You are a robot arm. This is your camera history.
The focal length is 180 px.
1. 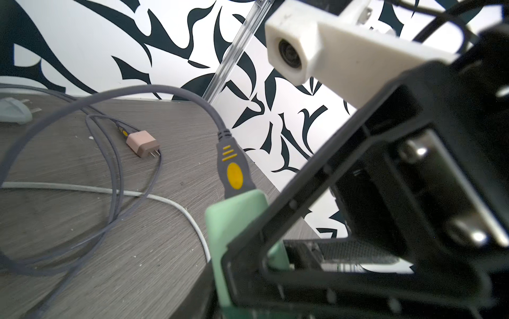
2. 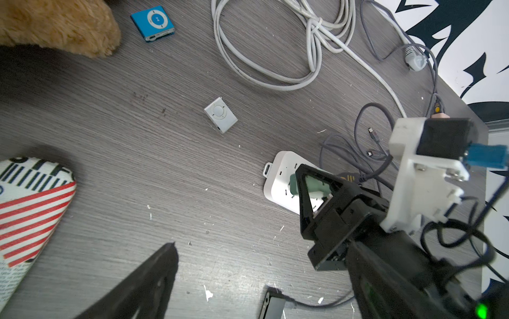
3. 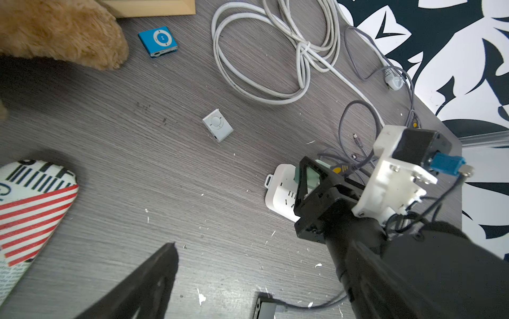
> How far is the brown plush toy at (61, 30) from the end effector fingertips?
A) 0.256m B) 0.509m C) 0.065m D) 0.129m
A
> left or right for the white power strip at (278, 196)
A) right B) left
A
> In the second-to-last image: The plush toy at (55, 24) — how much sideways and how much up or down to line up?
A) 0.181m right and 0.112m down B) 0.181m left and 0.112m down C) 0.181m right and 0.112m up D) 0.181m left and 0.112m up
D
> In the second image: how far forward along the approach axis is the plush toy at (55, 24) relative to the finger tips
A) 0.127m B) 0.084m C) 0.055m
A
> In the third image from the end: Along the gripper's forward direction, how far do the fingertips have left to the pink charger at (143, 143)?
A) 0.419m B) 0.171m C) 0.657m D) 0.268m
D
